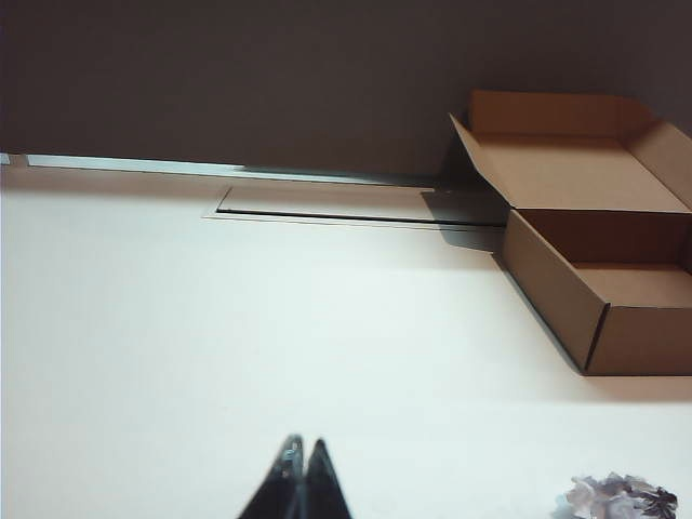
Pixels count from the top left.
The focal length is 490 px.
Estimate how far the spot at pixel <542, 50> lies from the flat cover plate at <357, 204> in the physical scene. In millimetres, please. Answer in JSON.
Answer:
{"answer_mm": 315}
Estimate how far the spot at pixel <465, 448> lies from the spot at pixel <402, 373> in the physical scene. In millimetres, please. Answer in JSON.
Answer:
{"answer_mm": 74}
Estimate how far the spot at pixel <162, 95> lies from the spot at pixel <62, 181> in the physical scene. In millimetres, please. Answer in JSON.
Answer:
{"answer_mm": 184}
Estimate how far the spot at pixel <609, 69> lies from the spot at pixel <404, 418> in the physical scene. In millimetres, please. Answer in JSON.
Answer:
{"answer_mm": 583}
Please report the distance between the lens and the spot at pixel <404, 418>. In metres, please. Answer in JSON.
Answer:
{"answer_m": 0.320}
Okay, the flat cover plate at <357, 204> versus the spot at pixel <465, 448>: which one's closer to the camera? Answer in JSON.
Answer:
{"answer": "spot at pixel <465, 448>"}
